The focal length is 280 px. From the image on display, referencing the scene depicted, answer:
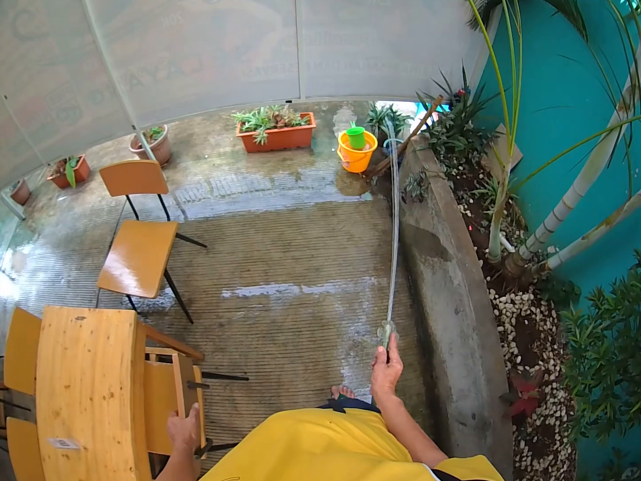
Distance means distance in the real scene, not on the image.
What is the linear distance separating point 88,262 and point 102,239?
0.25m

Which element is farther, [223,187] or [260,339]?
[223,187]

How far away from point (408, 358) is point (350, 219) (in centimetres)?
100.4

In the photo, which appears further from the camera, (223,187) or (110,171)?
(223,187)

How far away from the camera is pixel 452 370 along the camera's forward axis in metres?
1.09

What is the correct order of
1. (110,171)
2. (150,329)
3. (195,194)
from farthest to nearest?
(195,194) > (110,171) > (150,329)

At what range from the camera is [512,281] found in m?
1.05

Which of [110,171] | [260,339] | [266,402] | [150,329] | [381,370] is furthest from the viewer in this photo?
[260,339]

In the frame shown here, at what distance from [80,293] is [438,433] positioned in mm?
2592

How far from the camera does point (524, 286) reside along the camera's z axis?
1079 millimetres

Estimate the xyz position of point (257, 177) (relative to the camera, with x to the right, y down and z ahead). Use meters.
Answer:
(-0.496, -0.495, 2.088)

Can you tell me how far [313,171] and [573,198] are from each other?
1.83 metres

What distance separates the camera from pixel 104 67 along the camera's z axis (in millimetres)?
1078

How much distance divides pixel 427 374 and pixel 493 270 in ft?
2.20

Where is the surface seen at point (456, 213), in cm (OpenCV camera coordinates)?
(65.6, -12.8, 120.7)

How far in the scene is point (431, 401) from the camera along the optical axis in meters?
1.23

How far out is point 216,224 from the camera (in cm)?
181.6

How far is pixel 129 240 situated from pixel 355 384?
4.755 ft

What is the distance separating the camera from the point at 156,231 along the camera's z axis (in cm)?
127.6

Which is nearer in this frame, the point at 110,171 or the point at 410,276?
the point at 110,171

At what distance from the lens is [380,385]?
1.873 ft

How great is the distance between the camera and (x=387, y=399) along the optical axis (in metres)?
0.52

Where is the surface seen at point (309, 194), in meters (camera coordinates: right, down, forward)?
(-0.082, -0.339, 2.035)
